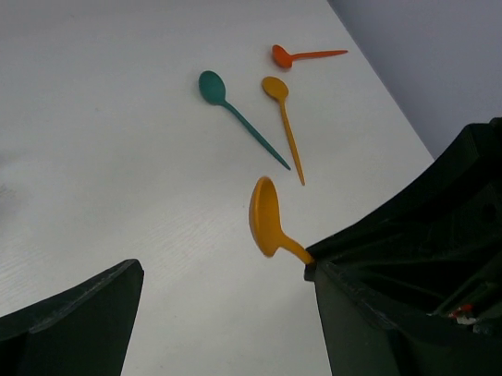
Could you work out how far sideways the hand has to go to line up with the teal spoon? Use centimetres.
My estimate is 3.4 cm left.
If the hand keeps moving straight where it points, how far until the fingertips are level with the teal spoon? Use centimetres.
Estimated 36.4 cm.
